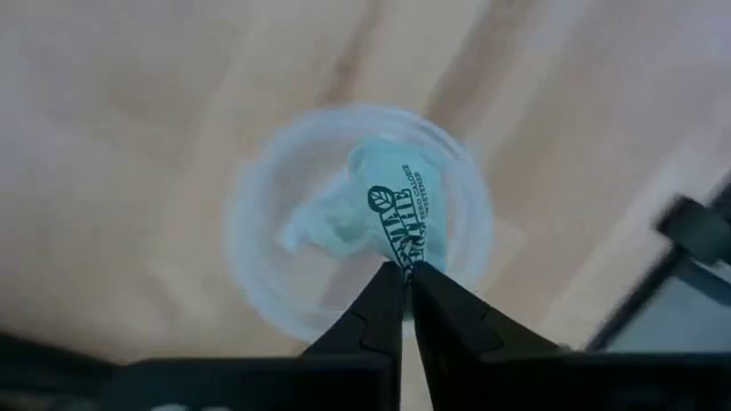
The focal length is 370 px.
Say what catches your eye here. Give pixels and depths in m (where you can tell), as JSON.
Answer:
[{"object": "clear cup", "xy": [257, 268]}, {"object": "Stevia sachet", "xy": [388, 217], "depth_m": 0.113}]

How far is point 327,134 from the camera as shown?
0.187 metres

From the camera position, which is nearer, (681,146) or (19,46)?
(19,46)

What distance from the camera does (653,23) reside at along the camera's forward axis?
0.182m

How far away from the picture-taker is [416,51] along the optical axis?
177 mm

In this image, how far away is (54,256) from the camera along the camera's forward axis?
19.7cm

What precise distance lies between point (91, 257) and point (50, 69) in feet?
0.315

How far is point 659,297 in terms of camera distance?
246 mm

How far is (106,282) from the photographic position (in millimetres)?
205

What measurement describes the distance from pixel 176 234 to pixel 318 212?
0.254 feet

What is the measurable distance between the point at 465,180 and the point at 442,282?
124 mm

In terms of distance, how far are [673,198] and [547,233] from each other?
79 mm

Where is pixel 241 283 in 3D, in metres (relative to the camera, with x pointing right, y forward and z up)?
(-0.073, 0.214, -0.043)

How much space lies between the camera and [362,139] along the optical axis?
7.47 inches

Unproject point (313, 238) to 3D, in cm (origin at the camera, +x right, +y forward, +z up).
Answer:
(-3.1, 20.7, -1.6)

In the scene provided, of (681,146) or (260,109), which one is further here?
(681,146)

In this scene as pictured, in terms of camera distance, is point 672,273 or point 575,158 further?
point 672,273

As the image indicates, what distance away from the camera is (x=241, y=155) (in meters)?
0.187
